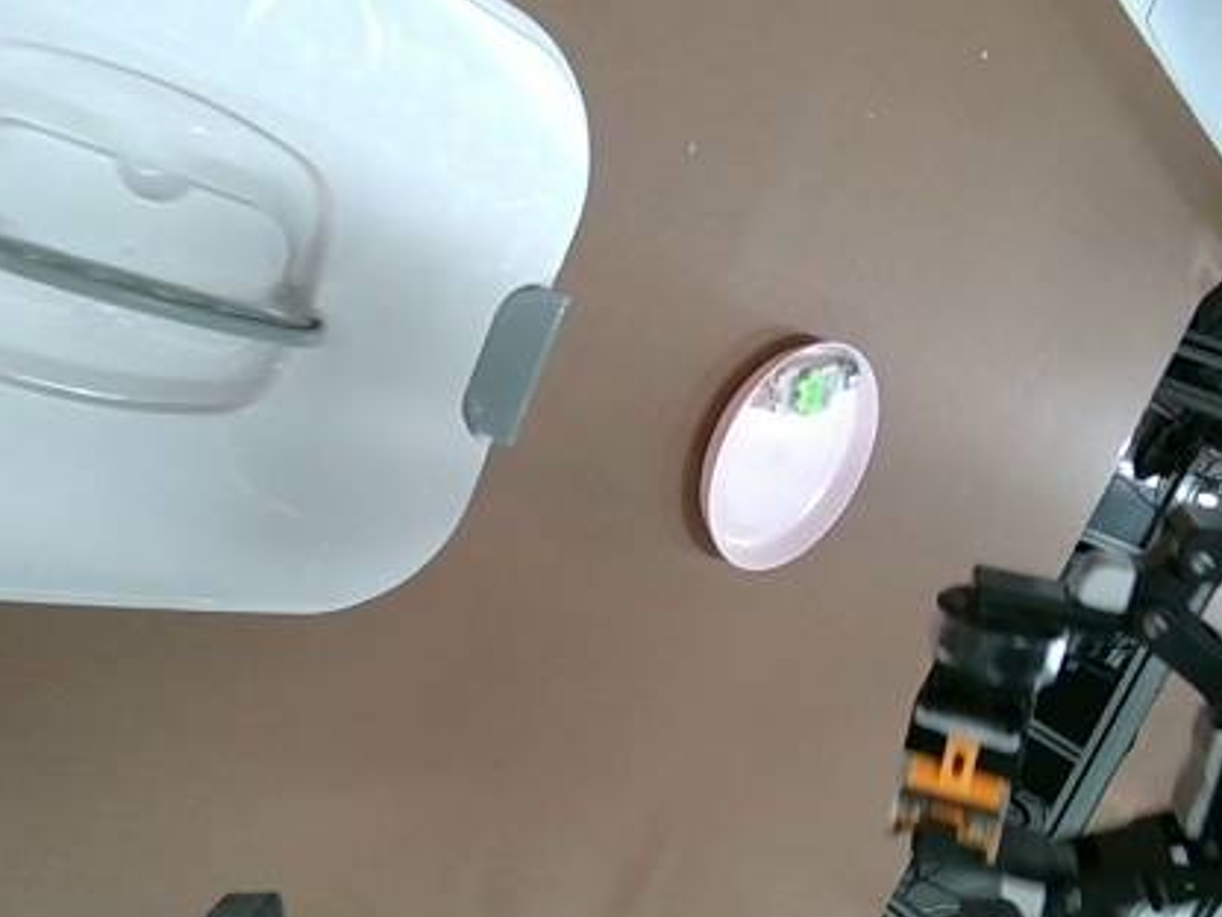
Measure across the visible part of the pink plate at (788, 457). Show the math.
True size: about 17.9 cm
Opposite edges: (734, 561), (842, 346)
Size in the image = sqrt((842 - 734)^2 + (561 - 346)^2) = 241 px
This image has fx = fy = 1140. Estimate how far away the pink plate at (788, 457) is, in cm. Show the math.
Depth = focal length * true size / size in the image = 1140 * 17.9 / 241 = 84.7 cm
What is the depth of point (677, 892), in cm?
104.0
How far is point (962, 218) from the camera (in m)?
0.898
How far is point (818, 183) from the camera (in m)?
0.764
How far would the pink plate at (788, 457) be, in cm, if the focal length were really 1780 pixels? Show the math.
Depth = focal length * true size / size in the image = 1780 * 17.9 / 241 = 132.2 cm
